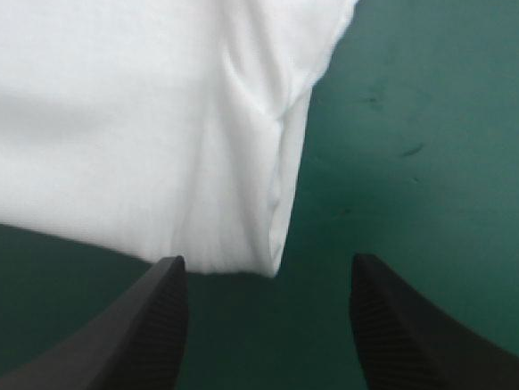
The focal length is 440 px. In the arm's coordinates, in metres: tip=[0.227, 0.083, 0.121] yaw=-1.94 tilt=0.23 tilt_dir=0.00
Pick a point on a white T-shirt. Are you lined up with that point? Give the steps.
White T-shirt: pixel (141, 104)
Spot straight below the gripper: (269, 253)
Error right in the picture: about -0.045 m
Error up in the picture: about 0.050 m
Picture right, in the arm's axes = (cos(yaw), sin(yaw)) = (cos(-1.94), sin(-1.94)) = (-0.361, -0.933)
Picture up, in the arm's axes = (-sin(yaw), cos(yaw)) = (0.933, -0.361)
Move = error right * picture right + error up * picture up = -0.045 * (-0.361, -0.933) + 0.050 * (0.933, -0.361) = (0.063, 0.024) m
Goal = tip + move = (0.227, 0.083) + (0.063, 0.024) = (0.290, 0.107) m
Distance to move = sqrt(0.063^2 + 0.024^2) = 0.067 m
Lined up (within 0.02 m)? 0.067 >= 0.02, so no
